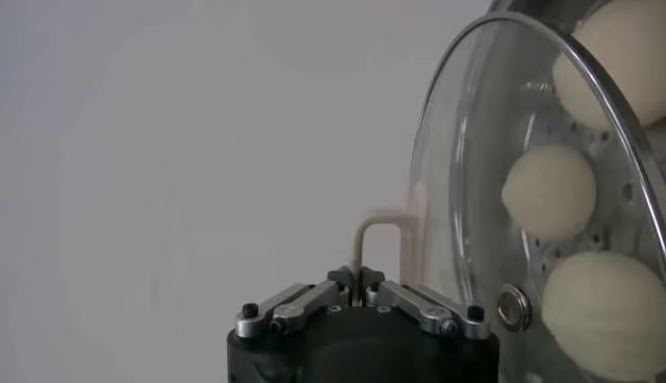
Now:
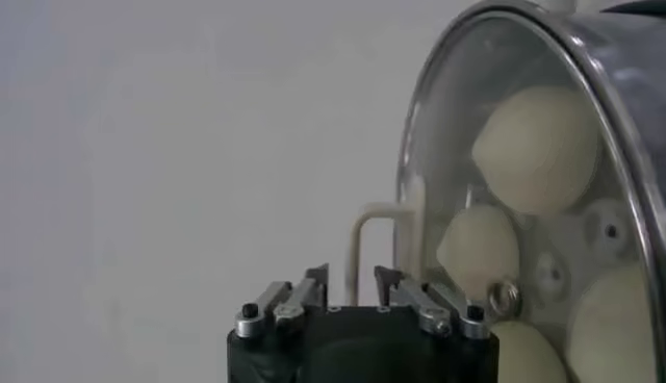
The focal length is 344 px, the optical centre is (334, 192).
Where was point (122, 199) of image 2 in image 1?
[166, 182]
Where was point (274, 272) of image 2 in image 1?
[314, 254]
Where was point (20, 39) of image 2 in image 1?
[76, 30]
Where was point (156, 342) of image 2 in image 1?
[196, 327]
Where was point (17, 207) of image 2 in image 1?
[66, 191]
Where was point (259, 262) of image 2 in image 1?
[300, 245]
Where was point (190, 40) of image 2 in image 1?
[234, 26]
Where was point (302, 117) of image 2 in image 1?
[343, 98]
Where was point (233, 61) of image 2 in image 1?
[276, 46]
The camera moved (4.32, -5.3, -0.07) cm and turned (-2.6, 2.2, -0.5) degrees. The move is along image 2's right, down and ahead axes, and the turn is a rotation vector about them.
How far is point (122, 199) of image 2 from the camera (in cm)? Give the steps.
Same point in image 1: (166, 182)
Lens distortion: small
Without the rotation = (166, 182) rotated by (2.6, -2.2, 0.5) degrees = (149, 164)
Shift in y = 164 − 199 = -35 px
Pixels from centre = 164 − 192 = -28 px
Depth = (focal length × move down − pixels from centre × move ahead) / shift = (344 × (-5.3) − (-28) × (-0.07)) / (-35) = (-1823.2 − 1.96) / (-35) = -1825.16 / (-35) = 52.1 cm
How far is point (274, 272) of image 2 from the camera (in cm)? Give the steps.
Same point in image 1: (314, 254)
Lens distortion: small
Without the rotation = (314, 254) rotated by (2.6, -2.2, 0.5) degrees = (300, 238)
Shift in y = 238 − 272 = -34 px
Pixels from centre = 238 − 192 = 46 px
Depth = (focal length × move down − pixels from centre × move ahead) / shift = (344 × (-5.3) − 46 × (-0.07)) / (-34) = (-1823.2 − (-3.22)) / (-34) = -1819.98 / (-34) = 53.5 cm
